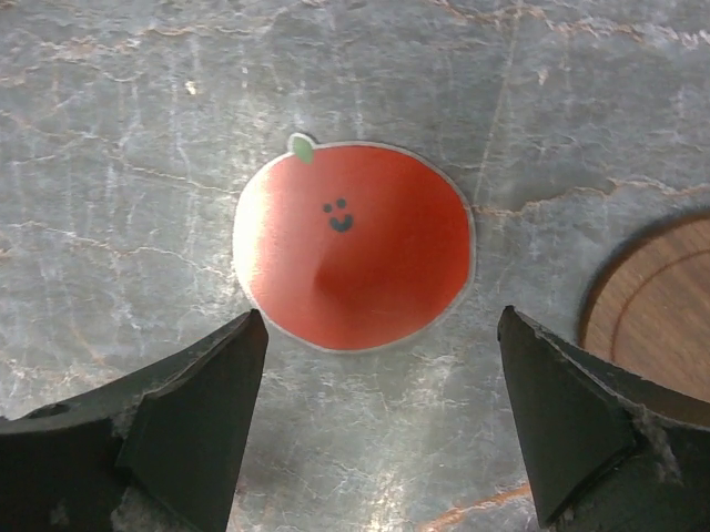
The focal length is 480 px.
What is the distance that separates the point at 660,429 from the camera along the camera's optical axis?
0.061m

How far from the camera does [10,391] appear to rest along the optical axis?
0.220 m

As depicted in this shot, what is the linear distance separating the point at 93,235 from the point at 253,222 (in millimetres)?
65

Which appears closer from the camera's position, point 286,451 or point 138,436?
point 138,436

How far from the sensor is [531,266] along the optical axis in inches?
6.54

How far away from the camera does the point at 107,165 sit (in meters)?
0.184

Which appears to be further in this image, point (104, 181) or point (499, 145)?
point (104, 181)

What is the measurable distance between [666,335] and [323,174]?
0.432 feet

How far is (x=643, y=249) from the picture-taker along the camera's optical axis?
0.152 m

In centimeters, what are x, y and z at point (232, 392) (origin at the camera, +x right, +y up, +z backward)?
(-3.0, -3.1, -11.9)

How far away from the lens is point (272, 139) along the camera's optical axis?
170 millimetres

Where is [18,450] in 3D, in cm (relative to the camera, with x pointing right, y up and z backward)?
(-3.5, -1.9, -5.2)

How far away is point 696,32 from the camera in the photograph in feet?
0.455

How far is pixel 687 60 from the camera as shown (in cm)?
14.1

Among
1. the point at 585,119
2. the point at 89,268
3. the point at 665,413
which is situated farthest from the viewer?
the point at 89,268

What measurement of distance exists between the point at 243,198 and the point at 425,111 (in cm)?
7.2

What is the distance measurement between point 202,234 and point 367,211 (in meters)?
0.064

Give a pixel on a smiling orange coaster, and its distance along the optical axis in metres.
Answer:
(352,246), 0.174 metres
